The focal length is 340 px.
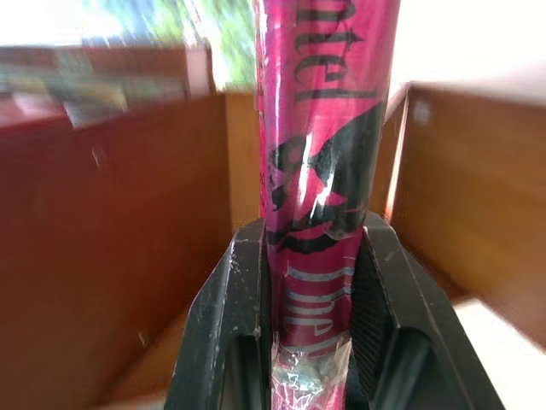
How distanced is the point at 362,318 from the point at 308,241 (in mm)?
21

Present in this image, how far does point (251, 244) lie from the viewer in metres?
0.08

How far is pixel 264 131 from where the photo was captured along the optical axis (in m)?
0.07

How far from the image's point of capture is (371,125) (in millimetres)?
61

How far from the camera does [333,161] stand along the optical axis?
2.41 inches

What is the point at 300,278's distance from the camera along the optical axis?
71 millimetres

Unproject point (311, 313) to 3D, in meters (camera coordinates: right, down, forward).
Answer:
(0.009, 0.024, 0.074)

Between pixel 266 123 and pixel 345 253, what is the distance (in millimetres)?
31

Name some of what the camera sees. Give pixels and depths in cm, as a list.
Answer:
- pink book (328, 128): 6.0 cm

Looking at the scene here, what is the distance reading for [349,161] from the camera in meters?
0.06

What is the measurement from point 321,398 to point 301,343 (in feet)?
0.07

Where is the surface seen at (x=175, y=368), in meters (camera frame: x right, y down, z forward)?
(-0.016, 0.027, 0.056)

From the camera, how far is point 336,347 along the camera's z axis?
0.266 ft

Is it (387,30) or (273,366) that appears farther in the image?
(273,366)

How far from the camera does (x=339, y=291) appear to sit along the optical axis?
73 millimetres
